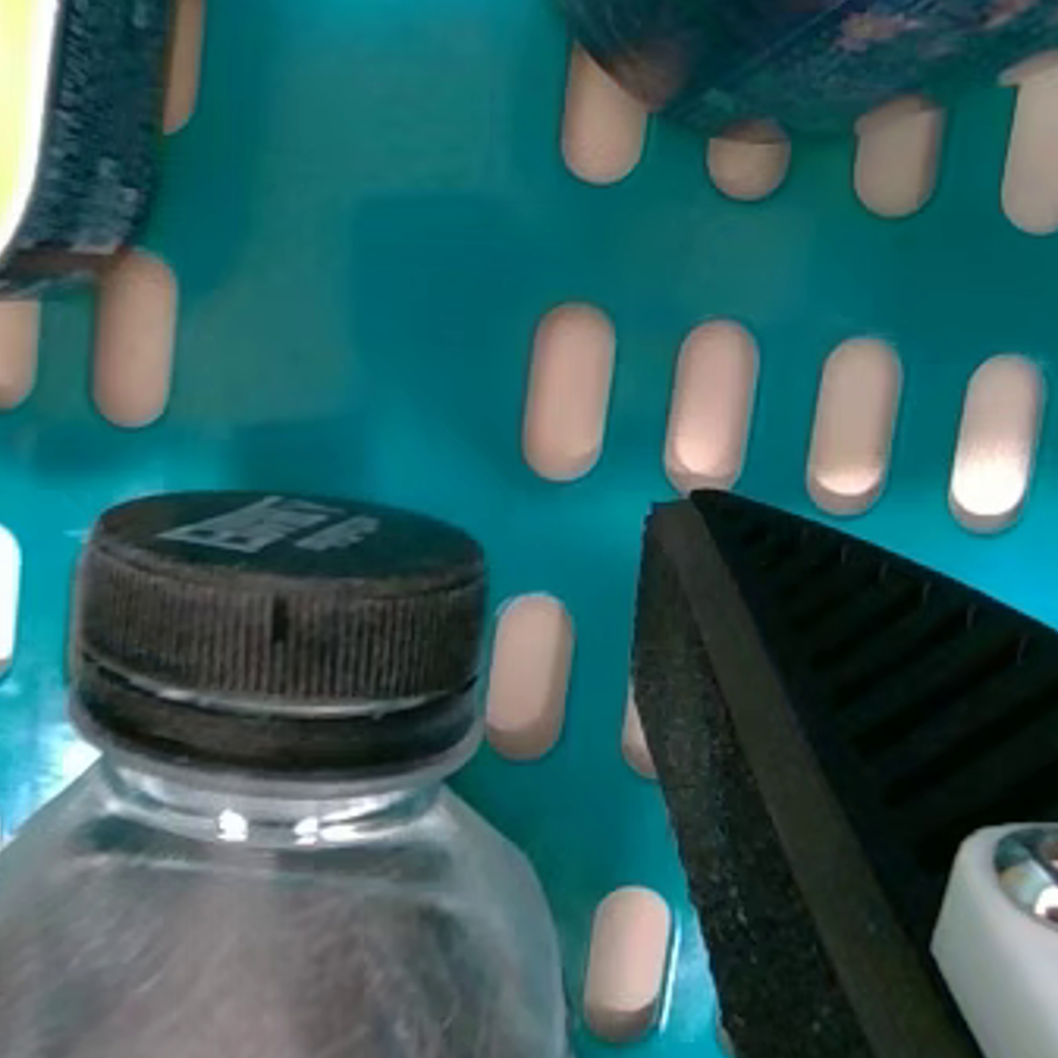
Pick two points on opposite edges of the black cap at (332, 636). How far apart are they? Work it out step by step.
Physical span ≈ 3.7 cm
Endpoints: (77, 617), (477, 647)
Apparent span = √((477 − 77)² + (647 − 617)²) = 401 px
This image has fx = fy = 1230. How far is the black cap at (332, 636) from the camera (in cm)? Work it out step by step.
Depth = focal length × physical span ÷ apparent span = 1230 × 3.7 ÷ 401 = 11.3 cm
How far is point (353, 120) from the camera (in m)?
0.15
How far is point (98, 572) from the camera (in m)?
0.11
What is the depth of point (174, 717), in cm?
10.6
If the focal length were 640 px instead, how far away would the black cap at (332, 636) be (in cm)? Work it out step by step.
Depth = focal length × physical span ÷ apparent span = 640 × 3.7 ÷ 401 = 5.9 cm
